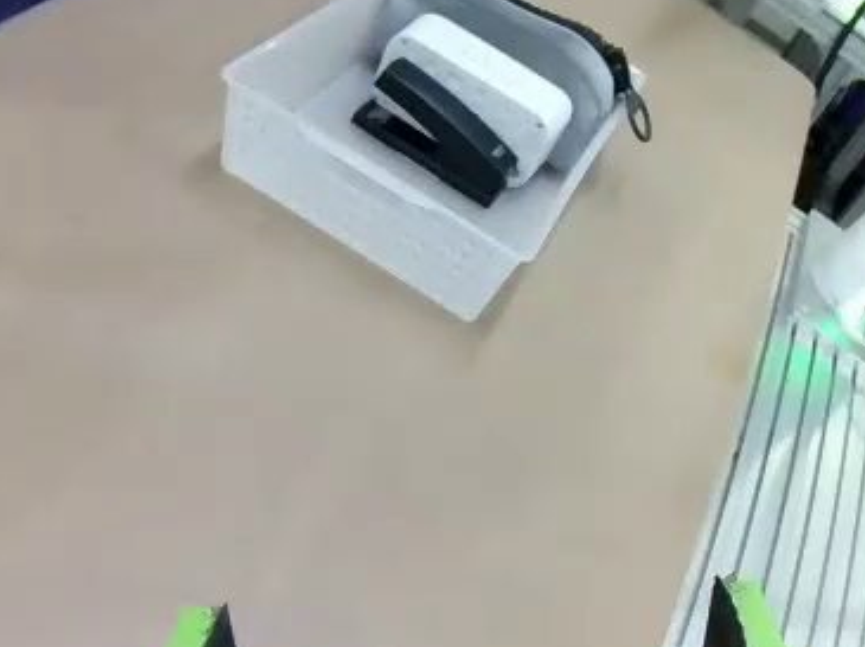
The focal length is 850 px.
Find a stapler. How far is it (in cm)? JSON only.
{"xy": [456, 103], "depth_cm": 58.4}
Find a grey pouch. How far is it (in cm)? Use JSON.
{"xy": [555, 46], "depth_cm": 59.6}
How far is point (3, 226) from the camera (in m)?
0.455
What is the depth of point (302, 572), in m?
0.403
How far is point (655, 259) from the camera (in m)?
0.640
